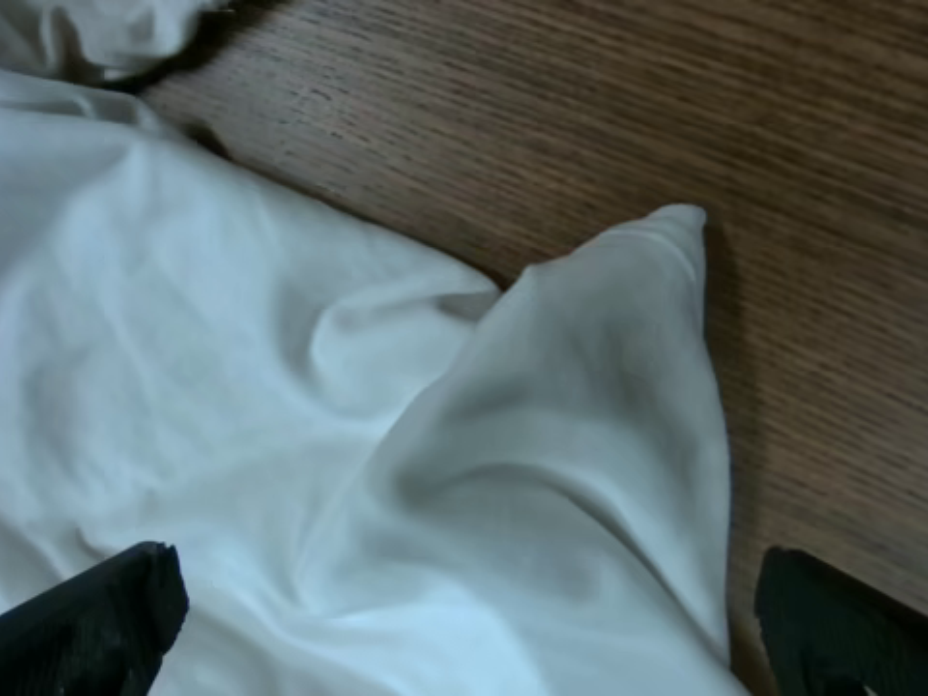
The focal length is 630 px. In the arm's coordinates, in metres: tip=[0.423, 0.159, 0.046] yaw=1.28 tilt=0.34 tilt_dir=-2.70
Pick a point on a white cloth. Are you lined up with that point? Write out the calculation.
White cloth: pixel (186, 366)
Spot straight below the gripper: (519, 466)
Error right in the image ~ -0.094 m
Error up in the image ~ 0.016 m
Image right, in the arm's axes = (cos(yaw), sin(yaw)) = (cos(1.28), sin(1.28)) = (0.287, 0.958)
Image up, in the arm's axes = (-sin(yaw), cos(yaw)) = (-0.958, 0.287)
Move = error right * image right + error up * image up = -0.094 * (0.287, 0.958) + 0.016 * (-0.958, 0.287) = (-0.042, -0.085) m
Target = tip + move = (0.423, 0.159) + (-0.042, -0.085) = (0.381, 0.074) m
Distance to move = sqrt((-0.042)**2 + (-0.085)**2) = 0.095 m
Lined up (within 0.02 m)? 0.095 >= 0.02, so no
